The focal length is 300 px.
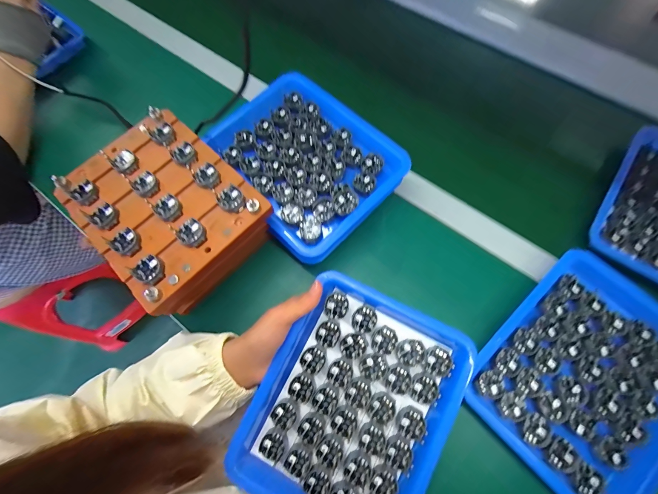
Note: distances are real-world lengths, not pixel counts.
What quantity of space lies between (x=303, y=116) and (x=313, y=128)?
25mm

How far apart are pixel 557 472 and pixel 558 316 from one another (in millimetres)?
149

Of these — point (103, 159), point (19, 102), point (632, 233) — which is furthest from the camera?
point (19, 102)

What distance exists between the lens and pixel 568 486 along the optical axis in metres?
0.280

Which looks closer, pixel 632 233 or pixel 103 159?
pixel 103 159

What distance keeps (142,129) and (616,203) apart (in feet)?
1.905

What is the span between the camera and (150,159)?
32.2cm

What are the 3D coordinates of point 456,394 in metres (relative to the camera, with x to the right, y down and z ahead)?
(0.120, 0.139, 0.284)

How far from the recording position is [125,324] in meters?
0.921

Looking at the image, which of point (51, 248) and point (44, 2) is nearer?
point (44, 2)

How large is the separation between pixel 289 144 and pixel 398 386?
0.305 meters

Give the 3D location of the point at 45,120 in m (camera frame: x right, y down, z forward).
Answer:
(-0.419, -0.187, 0.448)

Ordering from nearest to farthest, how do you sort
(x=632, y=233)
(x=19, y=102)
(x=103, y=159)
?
(x=103, y=159)
(x=632, y=233)
(x=19, y=102)

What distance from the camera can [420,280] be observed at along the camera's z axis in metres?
0.378

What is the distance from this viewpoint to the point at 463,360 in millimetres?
292

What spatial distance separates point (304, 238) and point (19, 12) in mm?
491

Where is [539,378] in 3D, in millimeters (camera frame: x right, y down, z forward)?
(216, 136, 312)

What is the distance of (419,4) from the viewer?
134.5 cm

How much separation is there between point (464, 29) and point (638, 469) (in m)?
1.799

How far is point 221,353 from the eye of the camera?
0.299 meters

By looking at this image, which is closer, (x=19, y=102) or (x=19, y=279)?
(x=19, y=102)

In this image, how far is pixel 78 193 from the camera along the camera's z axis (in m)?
0.312

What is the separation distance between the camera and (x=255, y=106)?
389mm
